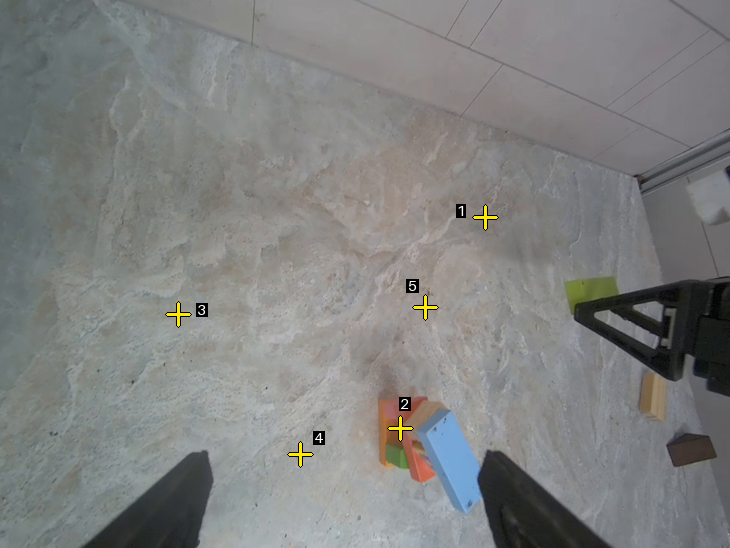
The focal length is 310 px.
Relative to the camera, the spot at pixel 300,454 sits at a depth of 11.0 inches.
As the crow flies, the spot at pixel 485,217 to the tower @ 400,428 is 12.4 inches.
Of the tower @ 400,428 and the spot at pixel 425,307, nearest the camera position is the tower @ 400,428.
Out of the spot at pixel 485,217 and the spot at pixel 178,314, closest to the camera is the spot at pixel 178,314.
